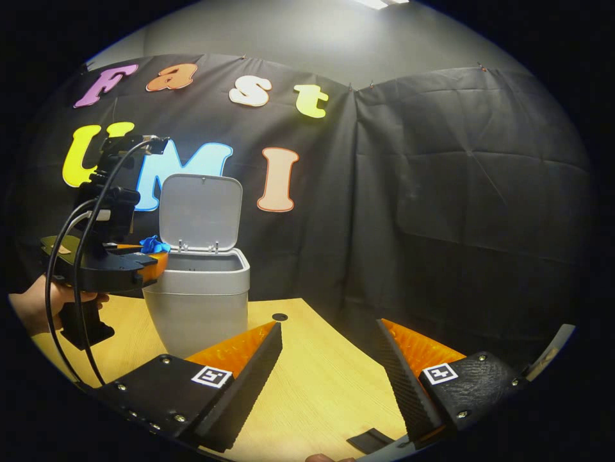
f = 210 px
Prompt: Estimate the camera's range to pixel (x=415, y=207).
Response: 30.7 inches

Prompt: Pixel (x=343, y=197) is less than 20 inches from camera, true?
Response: no

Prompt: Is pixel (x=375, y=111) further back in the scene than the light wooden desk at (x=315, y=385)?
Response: yes

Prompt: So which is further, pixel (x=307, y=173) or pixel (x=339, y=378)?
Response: pixel (x=307, y=173)

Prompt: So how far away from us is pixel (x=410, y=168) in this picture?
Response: 31.1 inches

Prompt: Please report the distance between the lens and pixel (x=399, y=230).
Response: 32.8 inches

